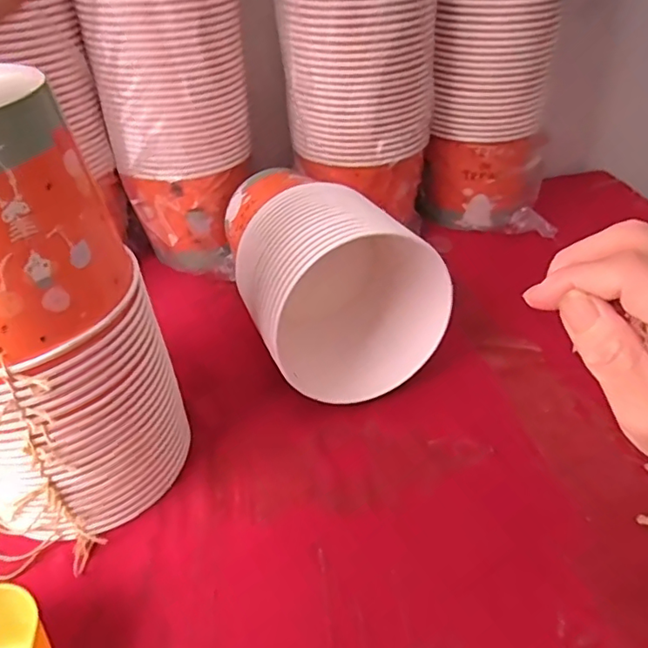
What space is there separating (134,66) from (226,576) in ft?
1.588

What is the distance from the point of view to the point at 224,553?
0.414 metres

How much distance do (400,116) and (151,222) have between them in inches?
12.39

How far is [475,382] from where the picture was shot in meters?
0.545

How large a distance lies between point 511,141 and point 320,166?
0.243 meters

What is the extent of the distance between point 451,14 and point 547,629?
0.609 m

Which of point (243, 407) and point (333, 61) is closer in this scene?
point (243, 407)

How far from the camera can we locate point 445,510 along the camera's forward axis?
43.4 centimetres

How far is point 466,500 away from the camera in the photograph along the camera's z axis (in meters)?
0.440

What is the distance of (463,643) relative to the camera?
360 mm

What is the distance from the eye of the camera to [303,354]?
23.14 inches

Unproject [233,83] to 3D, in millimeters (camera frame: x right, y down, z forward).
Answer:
(-101, -269, 620)

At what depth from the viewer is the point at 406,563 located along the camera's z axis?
404mm

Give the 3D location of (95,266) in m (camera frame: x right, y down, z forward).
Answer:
(-0.143, -0.036, 0.348)

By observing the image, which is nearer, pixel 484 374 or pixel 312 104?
pixel 484 374

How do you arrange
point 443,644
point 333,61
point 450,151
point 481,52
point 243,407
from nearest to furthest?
point 443,644
point 243,407
point 333,61
point 481,52
point 450,151

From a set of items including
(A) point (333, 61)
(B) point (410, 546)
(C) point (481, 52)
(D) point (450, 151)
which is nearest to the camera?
(B) point (410, 546)

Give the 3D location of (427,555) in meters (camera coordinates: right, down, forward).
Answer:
(0.076, 0.170, 0.409)

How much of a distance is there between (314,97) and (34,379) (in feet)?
1.413

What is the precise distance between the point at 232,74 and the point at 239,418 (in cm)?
37.9

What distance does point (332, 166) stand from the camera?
663 mm

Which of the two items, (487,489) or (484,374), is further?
(484,374)

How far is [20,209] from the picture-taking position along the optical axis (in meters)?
0.299
